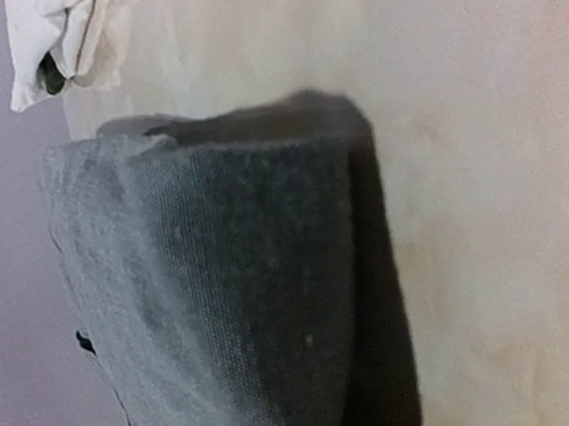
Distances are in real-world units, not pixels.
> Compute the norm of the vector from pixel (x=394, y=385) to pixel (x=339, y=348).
0.6 inches
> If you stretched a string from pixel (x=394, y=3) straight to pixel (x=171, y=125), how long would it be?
3.6 inches
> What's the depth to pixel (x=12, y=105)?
13.8 inches
